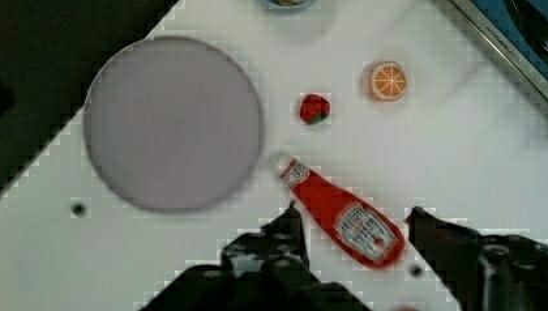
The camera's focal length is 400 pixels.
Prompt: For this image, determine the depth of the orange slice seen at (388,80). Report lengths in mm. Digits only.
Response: 578

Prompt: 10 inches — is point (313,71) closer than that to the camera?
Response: No

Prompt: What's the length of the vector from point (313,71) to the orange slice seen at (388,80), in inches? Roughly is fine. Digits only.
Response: 4

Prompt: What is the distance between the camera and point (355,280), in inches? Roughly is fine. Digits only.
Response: 23

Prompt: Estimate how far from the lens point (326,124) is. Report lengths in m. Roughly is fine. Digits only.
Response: 0.58

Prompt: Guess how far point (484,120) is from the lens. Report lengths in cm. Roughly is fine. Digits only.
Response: 59

